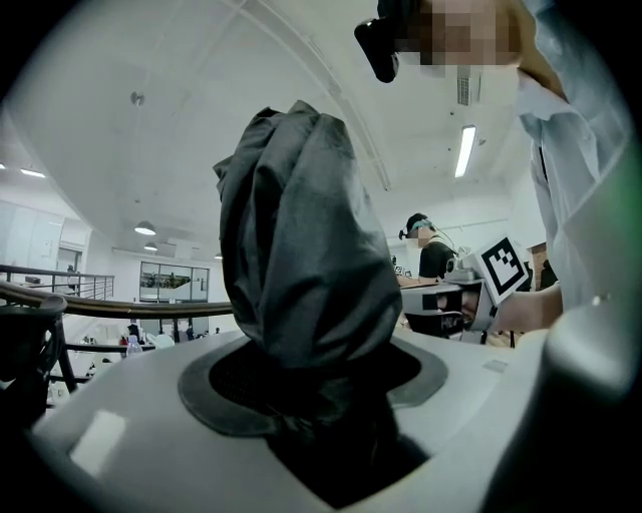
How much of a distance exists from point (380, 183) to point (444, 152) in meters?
1.581

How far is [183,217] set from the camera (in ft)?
12.343

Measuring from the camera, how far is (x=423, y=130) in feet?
5.835

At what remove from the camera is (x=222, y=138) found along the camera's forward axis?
6.325 ft

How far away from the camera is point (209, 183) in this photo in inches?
112.34

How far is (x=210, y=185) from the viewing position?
114.60 inches

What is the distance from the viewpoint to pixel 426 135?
1.861 m

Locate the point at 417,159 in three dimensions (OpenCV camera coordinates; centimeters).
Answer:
(199.8, -190.6, 245.0)

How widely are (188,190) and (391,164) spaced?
15.384ft

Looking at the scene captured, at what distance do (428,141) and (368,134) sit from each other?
3.891ft

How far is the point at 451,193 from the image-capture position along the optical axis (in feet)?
9.496

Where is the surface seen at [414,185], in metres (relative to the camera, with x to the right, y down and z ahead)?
(2.423, -1.723, 3.269)

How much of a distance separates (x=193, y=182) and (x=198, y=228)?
2.552m

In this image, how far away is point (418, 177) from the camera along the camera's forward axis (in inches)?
116.99

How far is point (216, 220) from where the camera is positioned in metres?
4.358

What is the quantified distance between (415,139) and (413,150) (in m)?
0.269

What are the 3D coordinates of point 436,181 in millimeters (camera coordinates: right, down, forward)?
(2927, -1791, 2990)
